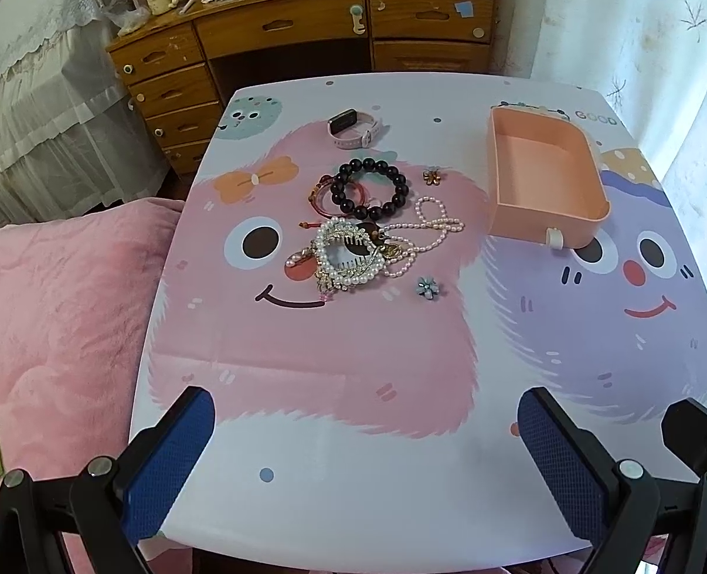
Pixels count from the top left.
Which is closer to where the photo was taken from, the point at <594, 441> or the point at <248, 400>?
=> point at <594, 441>
Which is closer to where the photo was taken from, the point at <269, 123> or the point at <447, 200>?
=> point at <447, 200>
Which is closer to where the photo was taken from, the point at <162, 84> or the point at <609, 129>?
=> point at <609, 129>
Any idea how far the point at <447, 200> is from the point at <594, 441>, in cm? A rough figure will do.
=> 34
The point at <237, 139> is how far from the camera, in cm? A rough figure will do.
=> 48
If you measured straight from the point at <609, 129> to the point at <162, 84> with a ruler, what would you get, in cm? A rough figure will do.
=> 122
